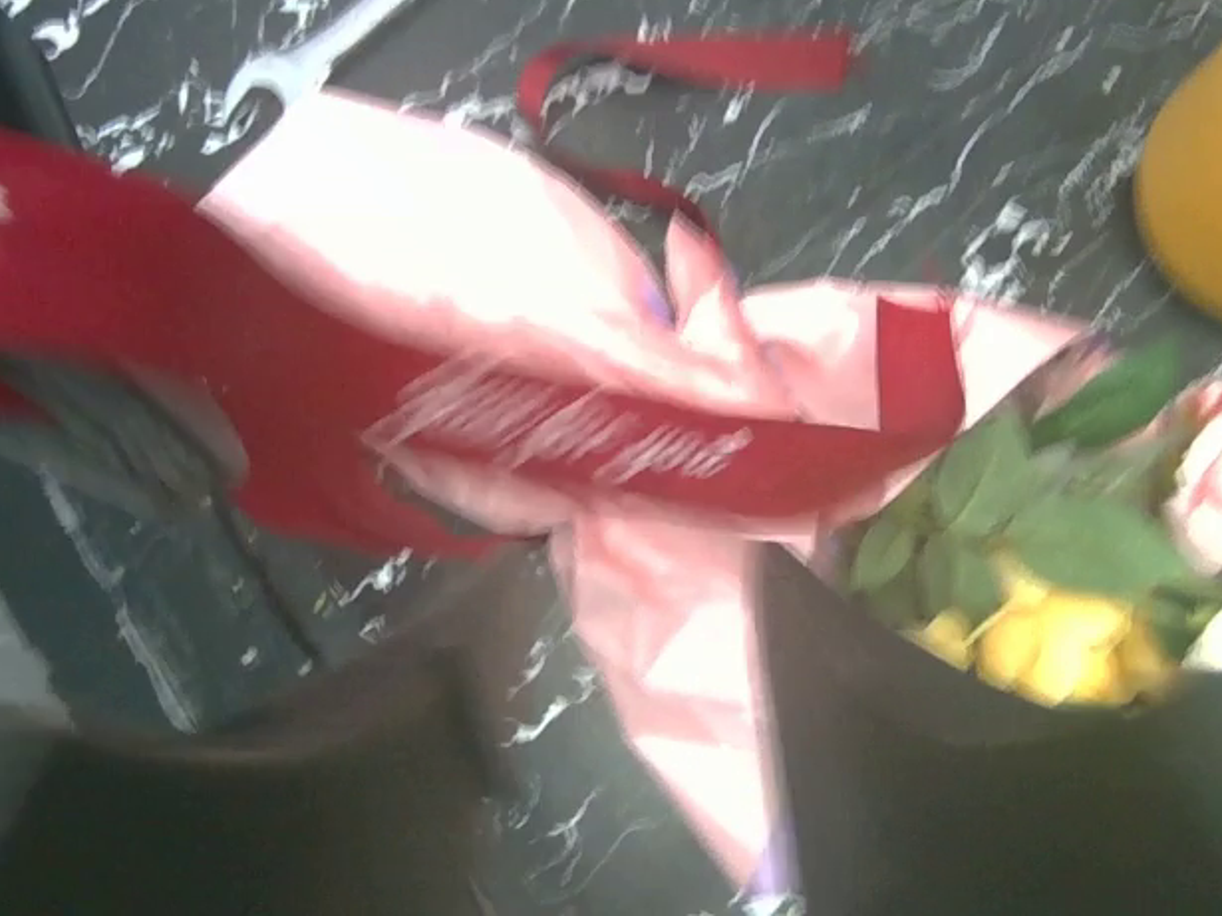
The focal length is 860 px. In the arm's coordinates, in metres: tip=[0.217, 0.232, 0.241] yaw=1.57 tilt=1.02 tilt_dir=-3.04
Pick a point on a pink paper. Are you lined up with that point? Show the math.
Pink paper: pixel (414, 221)
Where the gripper would land if it went straight down: (703, 557)
Offset right in the picture ~ -0.114 m
Offset up in the picture ~ 0.136 m
Picture right, in the arm's axes = (cos(yaw), sin(yaw)) = (cos(1.57), sin(1.57)) = (0.001, 1.000)
Picture up, in the arm's axes = (-sin(yaw), cos(yaw)) = (-1.000, 0.001)
Move = offset right * picture right + offset up * picture up = -0.114 * (0.001, 1.000) + 0.136 * (-1.000, 0.001) = (-0.136, -0.114) m
Target = tip + move = (0.217, 0.232) + (-0.136, -0.114) = (0.081, 0.118) m
Distance to move = sqrt((-0.136)**2 + (-0.114)**2) = 0.177 m
Lined up (within 0.02 m)? 0.177 >= 0.02, so no
